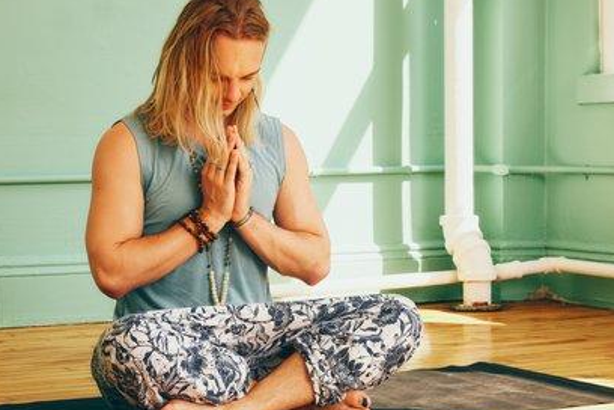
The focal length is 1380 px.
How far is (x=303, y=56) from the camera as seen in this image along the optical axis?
510cm

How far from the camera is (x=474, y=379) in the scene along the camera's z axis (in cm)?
354

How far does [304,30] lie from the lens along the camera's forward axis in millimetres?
5093

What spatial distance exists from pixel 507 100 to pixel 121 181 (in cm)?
279

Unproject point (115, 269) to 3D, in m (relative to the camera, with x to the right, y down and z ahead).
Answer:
(-0.38, 0.13, 2.76)

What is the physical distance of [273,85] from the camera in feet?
16.6

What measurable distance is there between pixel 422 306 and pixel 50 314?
4.58 feet

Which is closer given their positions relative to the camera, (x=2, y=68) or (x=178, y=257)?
(x=178, y=257)

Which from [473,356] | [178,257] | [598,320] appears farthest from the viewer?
[598,320]

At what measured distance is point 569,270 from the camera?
5.12 meters

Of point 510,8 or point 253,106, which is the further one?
point 510,8

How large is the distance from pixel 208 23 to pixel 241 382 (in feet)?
2.42

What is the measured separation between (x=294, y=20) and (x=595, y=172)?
1247mm

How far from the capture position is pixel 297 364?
9.42 feet

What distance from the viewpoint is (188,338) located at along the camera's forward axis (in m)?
2.77

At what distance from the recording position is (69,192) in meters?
4.74

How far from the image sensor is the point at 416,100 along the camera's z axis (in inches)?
210

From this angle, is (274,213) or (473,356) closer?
(274,213)

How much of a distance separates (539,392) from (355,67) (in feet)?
6.99

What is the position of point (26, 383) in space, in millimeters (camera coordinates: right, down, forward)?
(-726, 461, 3574)

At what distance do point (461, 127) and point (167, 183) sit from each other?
241cm

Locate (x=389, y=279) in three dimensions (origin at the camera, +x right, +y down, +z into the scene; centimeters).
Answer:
(30, 27, 501)

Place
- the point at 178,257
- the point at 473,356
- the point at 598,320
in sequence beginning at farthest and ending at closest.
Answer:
1. the point at 598,320
2. the point at 473,356
3. the point at 178,257
